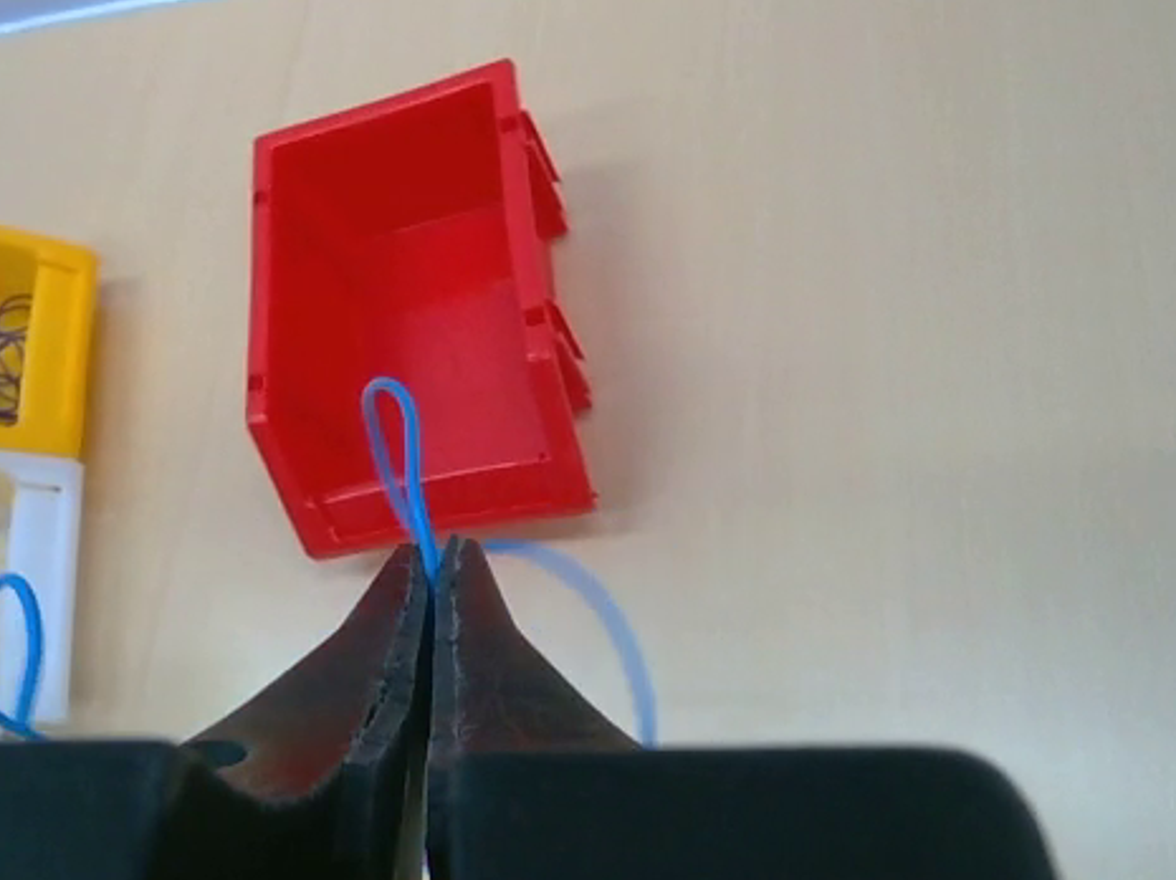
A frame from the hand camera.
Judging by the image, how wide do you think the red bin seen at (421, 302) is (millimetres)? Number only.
121
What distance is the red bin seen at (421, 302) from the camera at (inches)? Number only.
18.3
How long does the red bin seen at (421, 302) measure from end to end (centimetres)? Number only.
18.0
